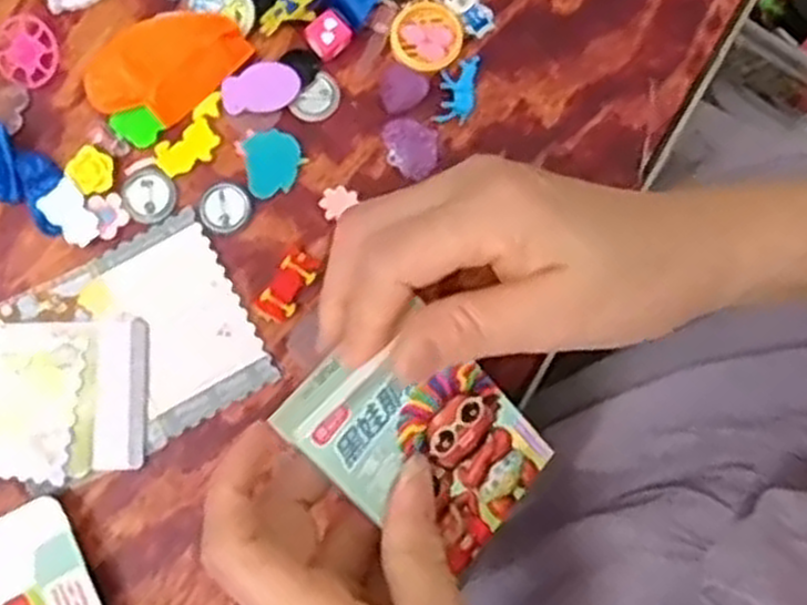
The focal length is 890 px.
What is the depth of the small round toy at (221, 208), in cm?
40.6
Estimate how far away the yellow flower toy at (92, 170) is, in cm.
40.8
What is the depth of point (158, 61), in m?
0.396
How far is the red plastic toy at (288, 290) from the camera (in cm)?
39.8
